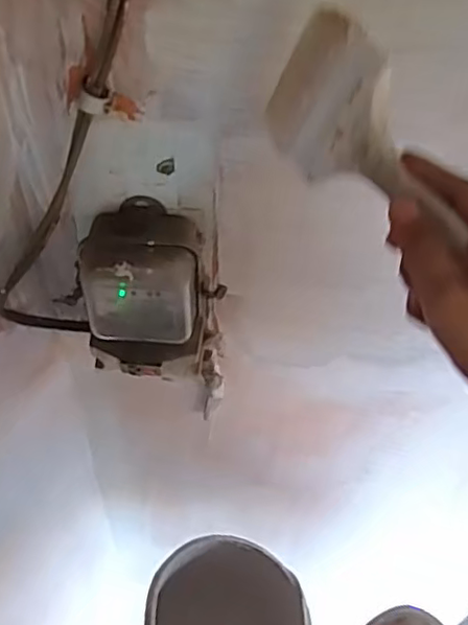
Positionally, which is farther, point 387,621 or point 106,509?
point 106,509

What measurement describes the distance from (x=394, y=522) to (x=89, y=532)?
55.0 cm

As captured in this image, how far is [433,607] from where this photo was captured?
1196 millimetres

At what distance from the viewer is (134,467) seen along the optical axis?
43.20 inches

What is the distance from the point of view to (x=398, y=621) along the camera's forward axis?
0.812m

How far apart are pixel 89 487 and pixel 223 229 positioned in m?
0.635

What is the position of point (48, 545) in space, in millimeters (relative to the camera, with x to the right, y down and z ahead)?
(-321, 398, 1067)

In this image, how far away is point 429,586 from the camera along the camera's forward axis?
47.21 inches

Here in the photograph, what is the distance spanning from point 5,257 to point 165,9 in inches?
11.88

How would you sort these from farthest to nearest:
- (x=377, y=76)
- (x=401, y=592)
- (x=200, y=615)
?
(x=401, y=592) → (x=200, y=615) → (x=377, y=76)

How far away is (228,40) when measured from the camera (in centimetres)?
49.0

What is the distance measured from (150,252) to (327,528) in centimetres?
77.8

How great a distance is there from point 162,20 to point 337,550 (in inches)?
39.24

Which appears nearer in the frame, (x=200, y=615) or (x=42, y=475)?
(x=200, y=615)

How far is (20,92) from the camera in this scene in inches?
20.63

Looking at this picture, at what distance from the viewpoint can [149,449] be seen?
105.2 centimetres

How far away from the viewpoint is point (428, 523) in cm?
119.6

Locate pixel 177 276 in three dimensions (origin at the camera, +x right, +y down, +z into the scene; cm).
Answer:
(-5.5, -3.4, 58.9)

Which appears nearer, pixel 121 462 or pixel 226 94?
pixel 226 94

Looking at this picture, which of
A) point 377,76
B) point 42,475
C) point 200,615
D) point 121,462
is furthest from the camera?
point 121,462

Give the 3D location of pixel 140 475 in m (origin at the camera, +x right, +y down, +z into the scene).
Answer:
(-0.169, 0.285, 1.115)

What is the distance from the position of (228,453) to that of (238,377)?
0.629 feet

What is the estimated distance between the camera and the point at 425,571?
1200mm
